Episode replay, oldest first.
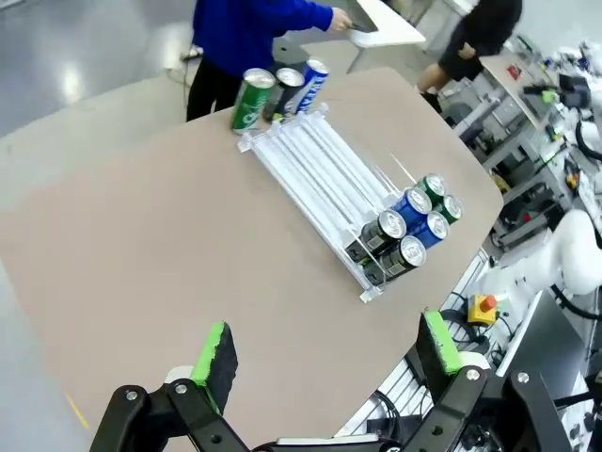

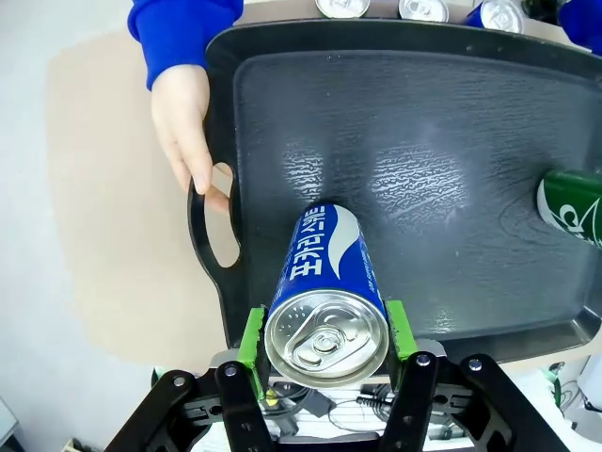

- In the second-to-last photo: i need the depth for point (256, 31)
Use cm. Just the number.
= 88.2
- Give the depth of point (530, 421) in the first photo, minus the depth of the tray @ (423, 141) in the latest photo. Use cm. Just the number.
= -18.2
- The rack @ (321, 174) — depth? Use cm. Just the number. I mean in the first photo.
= 67.8
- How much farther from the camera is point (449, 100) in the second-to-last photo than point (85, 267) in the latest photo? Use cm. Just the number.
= 248.5
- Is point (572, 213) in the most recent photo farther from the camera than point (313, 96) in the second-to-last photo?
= no
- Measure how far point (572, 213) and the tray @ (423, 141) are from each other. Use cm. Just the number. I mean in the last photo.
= 13.4
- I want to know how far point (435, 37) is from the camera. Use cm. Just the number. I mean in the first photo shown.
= 329.9
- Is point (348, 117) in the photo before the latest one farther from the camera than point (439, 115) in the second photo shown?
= yes
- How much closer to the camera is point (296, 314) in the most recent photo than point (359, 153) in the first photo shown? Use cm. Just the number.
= 63.7
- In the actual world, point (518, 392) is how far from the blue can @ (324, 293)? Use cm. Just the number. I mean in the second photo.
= 7.7
